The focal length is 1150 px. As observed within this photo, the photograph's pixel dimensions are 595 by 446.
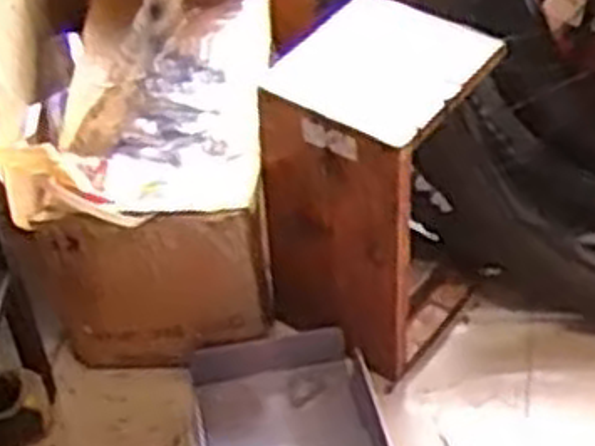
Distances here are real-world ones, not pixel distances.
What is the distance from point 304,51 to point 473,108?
24.7cm

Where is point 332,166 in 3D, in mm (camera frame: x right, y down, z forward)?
(37, -60, 1229)

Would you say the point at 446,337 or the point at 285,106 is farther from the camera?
the point at 446,337

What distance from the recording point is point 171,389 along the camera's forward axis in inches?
55.08

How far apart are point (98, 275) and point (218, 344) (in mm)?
177

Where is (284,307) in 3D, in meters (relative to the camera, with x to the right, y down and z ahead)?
(-0.017, 0.102, 1.392)

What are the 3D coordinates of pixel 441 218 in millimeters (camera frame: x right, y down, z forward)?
(186, -6, 1495)

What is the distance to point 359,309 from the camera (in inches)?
53.43

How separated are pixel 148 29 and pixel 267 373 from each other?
441mm

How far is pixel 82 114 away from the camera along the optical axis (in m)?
1.325

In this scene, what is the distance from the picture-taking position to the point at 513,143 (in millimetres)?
1426

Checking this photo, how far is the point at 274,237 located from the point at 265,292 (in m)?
0.066

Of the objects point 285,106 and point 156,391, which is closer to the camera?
point 285,106

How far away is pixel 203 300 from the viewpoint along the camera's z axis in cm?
135.3

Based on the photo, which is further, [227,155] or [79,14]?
[79,14]

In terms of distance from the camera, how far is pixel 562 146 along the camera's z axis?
56.07 inches

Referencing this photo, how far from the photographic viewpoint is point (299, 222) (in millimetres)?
1310

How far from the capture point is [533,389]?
4.745ft

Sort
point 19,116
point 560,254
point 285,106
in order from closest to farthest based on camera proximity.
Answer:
point 285,106
point 19,116
point 560,254

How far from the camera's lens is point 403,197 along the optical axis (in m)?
1.227

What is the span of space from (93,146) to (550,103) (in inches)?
21.86

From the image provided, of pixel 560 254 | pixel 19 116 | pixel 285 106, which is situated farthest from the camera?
pixel 560 254

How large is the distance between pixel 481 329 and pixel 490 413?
10.9 cm
